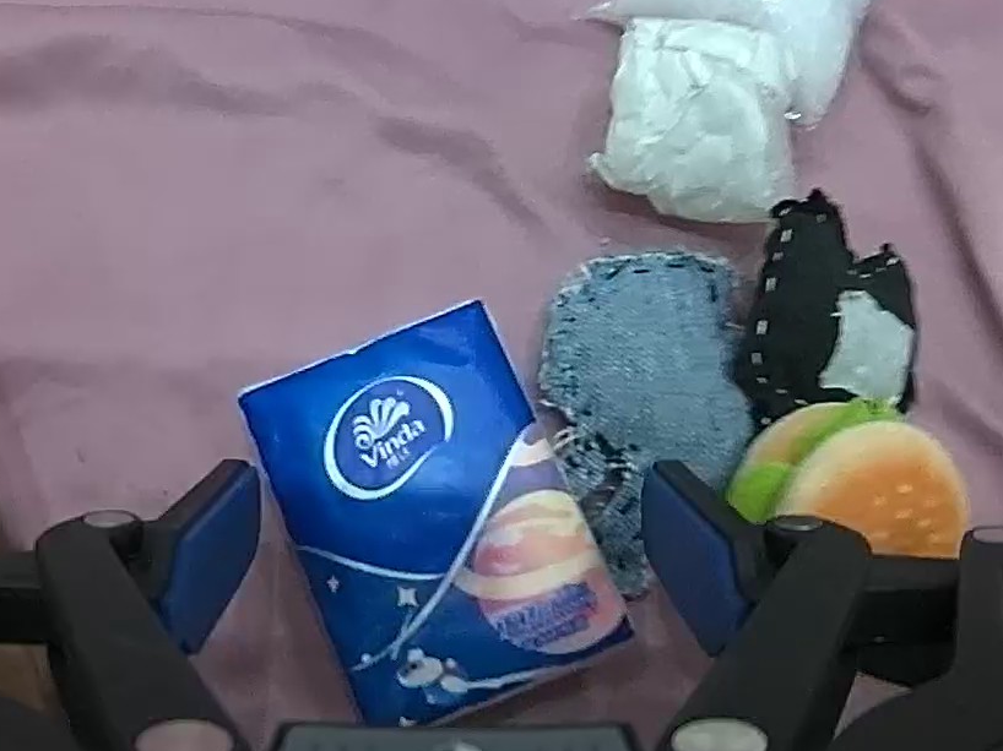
[request] What's the blue tissue pack's width?
Options: 5.1 cm | 3.0 cm | 1.8 cm
[reply] 5.1 cm
[request] How far is the blue tissue pack at (459, 578) located from the pink bedsheet at (139, 4)?
Options: 26.2 cm | 40.9 cm | 16.8 cm
[reply] 16.8 cm
[request] whats closer to the camera the blue tissue pack or the pink bedsheet
Options: the blue tissue pack | the pink bedsheet
[reply] the blue tissue pack
